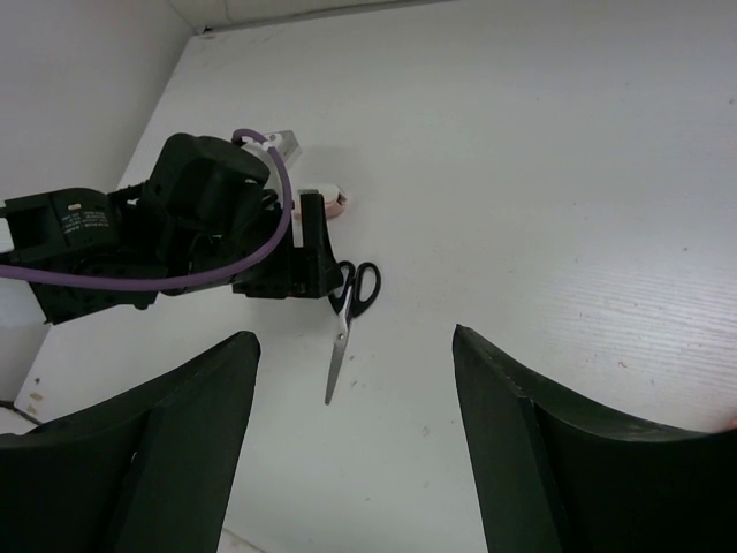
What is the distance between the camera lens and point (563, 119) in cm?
47.7

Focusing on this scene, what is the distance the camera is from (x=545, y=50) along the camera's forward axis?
517mm

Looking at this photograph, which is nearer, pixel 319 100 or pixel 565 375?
pixel 565 375

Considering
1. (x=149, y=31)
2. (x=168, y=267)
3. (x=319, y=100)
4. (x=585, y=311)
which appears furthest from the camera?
(x=149, y=31)

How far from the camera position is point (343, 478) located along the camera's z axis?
0.439m

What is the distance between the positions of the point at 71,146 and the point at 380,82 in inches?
20.27

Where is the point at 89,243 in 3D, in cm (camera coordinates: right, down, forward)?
(-17.1, -2.2, 27.5)

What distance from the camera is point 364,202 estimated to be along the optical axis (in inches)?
21.39

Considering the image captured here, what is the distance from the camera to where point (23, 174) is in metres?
0.677

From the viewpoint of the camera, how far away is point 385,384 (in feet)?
1.494

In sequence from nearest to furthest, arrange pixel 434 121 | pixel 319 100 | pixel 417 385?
pixel 417 385
pixel 434 121
pixel 319 100

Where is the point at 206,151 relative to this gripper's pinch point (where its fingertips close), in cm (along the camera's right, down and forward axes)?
(-10.2, -10.3, 14.7)

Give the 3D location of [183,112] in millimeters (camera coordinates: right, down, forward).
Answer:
(-314, -281, 758)

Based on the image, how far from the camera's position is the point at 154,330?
611mm

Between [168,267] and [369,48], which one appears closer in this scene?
[168,267]

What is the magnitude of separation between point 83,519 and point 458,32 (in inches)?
25.25

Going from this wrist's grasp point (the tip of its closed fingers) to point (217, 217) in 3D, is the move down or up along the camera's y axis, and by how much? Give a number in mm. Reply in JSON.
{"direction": "up", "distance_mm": 62}

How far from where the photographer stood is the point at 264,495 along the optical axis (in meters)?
0.466

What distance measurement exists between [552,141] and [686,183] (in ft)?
0.429

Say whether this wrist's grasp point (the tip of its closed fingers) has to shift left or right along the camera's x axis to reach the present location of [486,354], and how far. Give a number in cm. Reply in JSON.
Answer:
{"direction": "right", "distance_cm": 3.5}

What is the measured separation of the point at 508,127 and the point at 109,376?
60.0cm

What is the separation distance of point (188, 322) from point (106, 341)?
15.1 centimetres

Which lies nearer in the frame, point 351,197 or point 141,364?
point 351,197

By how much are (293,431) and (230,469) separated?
0.377 meters

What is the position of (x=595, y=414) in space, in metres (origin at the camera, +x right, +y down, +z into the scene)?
(0.039, 0.023, 0.078)

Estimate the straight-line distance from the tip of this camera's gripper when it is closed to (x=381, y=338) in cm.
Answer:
32.8

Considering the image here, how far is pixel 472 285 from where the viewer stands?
0.454 m
